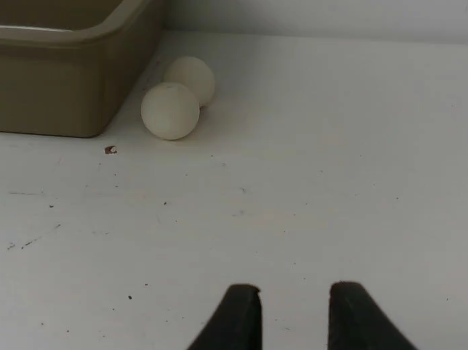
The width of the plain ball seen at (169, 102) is 3.9 centimetres.
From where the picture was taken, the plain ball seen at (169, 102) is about 41.1 centimetres away.
